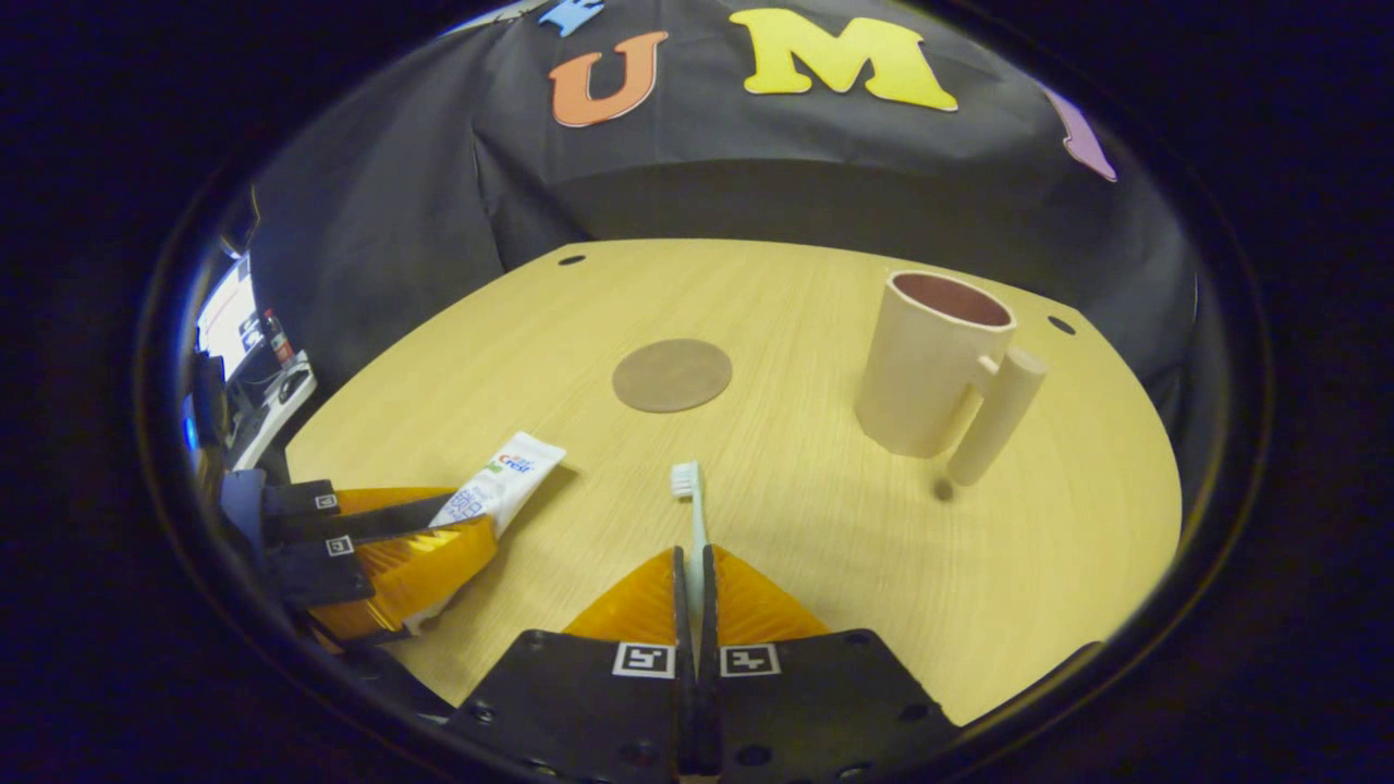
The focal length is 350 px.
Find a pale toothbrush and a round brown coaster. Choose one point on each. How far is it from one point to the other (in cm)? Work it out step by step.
Pale toothbrush: at (696, 507), depth ≈ 16.4 cm
Round brown coaster: at (672, 375), depth ≈ 26.2 cm
Gap in the image plane ≈ 8.4 cm
Depth gap = 26.2 − 16.4 = 9.8 cm
Distance = √(gap in the image plane² + depth gap²) = √(8.4² + 9.8²) = 12.9 cm
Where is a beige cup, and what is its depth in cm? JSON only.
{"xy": [931, 365], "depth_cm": 13.8}
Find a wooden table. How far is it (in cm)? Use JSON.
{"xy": [784, 512], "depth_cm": 16.3}
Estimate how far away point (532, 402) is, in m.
0.251
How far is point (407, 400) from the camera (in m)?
0.276
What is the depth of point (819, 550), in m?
0.144
